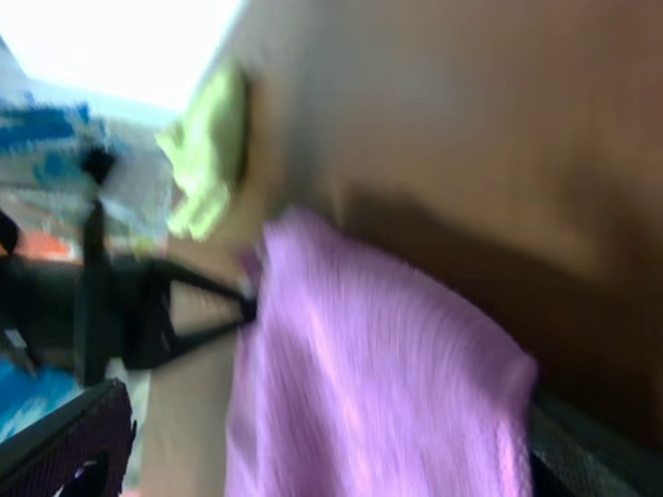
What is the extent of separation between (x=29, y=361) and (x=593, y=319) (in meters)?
0.257

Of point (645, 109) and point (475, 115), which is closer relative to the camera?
point (645, 109)

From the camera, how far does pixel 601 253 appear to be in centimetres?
9.8

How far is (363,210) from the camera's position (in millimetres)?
191

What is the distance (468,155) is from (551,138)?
0.092ft

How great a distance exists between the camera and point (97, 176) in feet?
0.770

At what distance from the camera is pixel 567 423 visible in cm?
7.2

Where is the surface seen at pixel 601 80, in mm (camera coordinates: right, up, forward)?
(60, 37, 102)

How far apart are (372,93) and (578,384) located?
0.463 feet

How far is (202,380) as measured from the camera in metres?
0.450

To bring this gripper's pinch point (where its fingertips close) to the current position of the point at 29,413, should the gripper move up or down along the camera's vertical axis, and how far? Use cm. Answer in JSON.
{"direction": "down", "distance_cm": 37.3}

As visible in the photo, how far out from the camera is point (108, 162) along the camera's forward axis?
23.4cm

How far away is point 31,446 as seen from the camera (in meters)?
0.062

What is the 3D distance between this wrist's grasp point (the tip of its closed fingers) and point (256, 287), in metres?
0.222

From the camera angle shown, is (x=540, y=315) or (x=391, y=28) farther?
(x=391, y=28)

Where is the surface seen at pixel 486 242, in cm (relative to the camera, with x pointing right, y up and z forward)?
(4.3, 0.2, 12.7)

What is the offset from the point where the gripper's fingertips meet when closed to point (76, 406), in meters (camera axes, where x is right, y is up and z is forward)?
(-0.039, 0.006, -0.019)

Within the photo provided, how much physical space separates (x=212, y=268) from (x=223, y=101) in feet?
0.566

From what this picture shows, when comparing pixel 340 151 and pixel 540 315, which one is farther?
pixel 340 151

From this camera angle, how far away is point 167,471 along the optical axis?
1.921ft

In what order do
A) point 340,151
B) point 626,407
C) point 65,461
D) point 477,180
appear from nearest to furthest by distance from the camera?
point 65,461 → point 626,407 → point 477,180 → point 340,151

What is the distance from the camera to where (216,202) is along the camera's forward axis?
429mm

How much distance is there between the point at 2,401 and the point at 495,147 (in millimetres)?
1292

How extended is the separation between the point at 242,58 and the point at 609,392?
449mm

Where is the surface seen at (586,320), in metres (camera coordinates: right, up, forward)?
(0.055, -0.016, 0.099)

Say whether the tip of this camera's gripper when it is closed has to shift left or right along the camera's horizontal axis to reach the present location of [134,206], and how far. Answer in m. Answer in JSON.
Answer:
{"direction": "left", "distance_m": 0.103}

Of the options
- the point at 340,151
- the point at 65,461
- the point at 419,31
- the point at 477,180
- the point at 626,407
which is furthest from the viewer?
the point at 340,151
